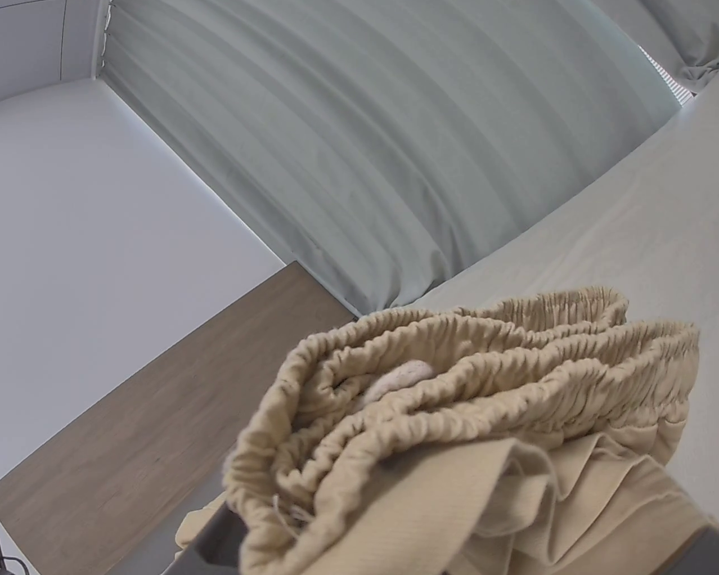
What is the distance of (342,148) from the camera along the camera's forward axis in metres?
1.02

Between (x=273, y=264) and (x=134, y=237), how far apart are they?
2.134 feet

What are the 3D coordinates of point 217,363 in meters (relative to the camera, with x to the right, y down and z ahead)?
(-0.485, 0.262, 0.907)

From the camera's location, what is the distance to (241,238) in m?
1.33

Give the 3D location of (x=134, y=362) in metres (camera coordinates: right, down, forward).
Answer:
(-0.749, 0.251, 0.776)

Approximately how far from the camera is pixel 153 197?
114.5cm

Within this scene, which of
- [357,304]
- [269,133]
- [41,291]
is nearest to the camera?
[41,291]

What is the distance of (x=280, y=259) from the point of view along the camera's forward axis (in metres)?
1.40

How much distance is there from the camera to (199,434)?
2.448 feet

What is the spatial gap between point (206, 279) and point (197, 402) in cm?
52.7

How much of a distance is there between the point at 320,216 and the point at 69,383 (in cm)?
113.7

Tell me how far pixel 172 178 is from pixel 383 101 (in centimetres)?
111.3

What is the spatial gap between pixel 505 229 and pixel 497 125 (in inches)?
12.84

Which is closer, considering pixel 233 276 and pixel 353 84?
pixel 353 84

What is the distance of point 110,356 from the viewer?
73.3 centimetres

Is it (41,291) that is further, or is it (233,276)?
(233,276)

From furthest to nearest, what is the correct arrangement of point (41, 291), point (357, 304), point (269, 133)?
point (357, 304)
point (269, 133)
point (41, 291)

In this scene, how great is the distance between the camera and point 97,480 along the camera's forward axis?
49.5cm

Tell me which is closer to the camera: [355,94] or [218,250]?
[355,94]

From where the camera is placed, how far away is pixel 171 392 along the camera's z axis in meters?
0.76

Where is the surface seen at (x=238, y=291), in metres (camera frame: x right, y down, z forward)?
(-0.513, 0.013, 1.171)

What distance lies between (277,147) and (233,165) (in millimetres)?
276

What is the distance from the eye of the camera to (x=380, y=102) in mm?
883
